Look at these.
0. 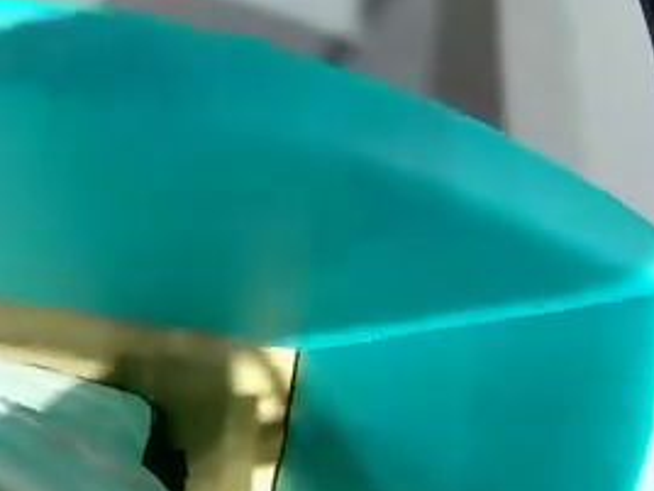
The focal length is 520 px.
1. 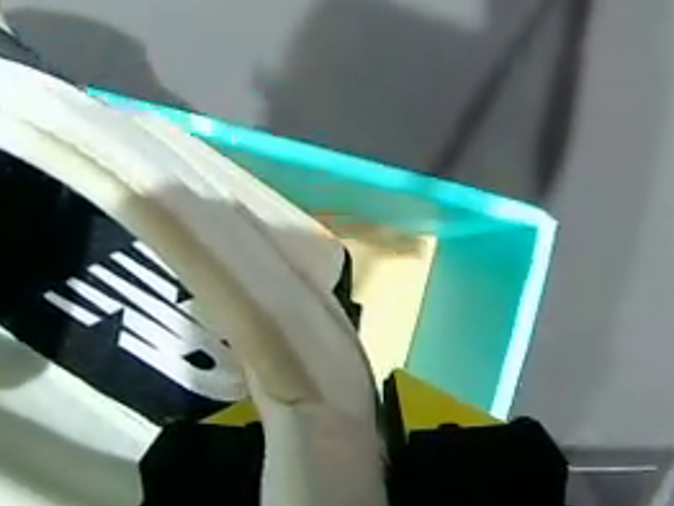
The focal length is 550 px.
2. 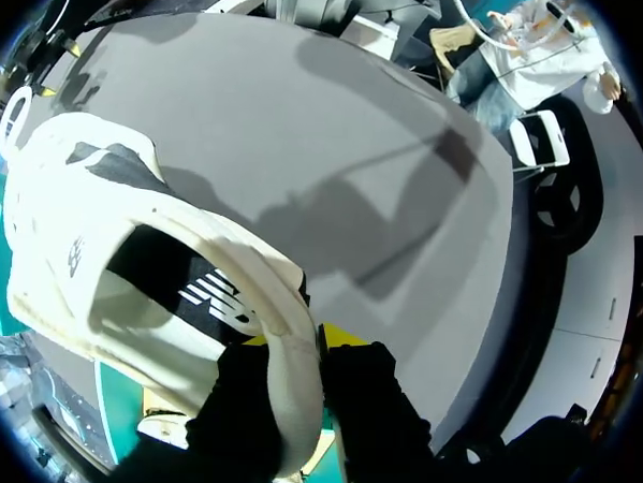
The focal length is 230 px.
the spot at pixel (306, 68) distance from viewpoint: 32.9 cm
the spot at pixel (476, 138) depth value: 41.0 cm
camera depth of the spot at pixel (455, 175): 38.3 cm
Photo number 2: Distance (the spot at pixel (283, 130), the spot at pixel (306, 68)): 15.3 cm
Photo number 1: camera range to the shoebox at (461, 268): 29.2 cm
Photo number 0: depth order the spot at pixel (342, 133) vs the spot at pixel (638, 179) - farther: the spot at pixel (638, 179)
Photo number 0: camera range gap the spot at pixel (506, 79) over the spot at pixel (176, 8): 6.6 cm
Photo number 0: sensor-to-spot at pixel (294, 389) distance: 17.5 cm
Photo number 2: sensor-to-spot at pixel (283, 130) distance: 31.7 cm
